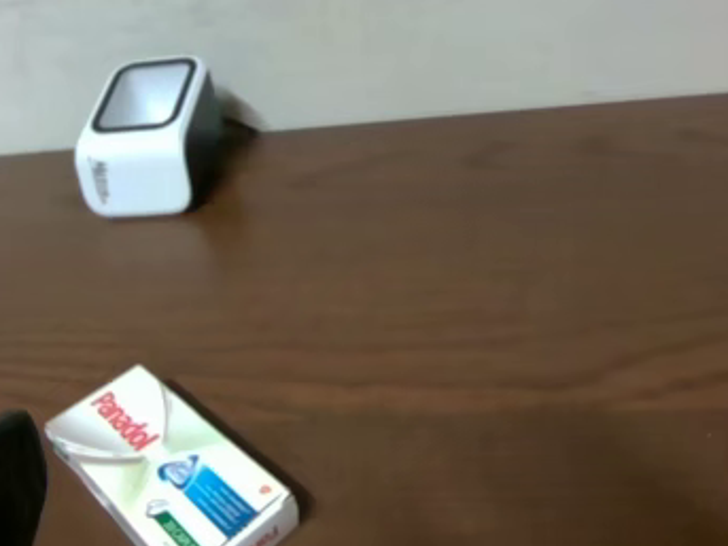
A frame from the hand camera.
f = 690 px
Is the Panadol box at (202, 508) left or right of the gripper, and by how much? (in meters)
0.067 m left to line up with the Panadol box at (202, 508).
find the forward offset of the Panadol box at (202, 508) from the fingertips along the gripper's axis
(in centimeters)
Around 11.9 cm to go.
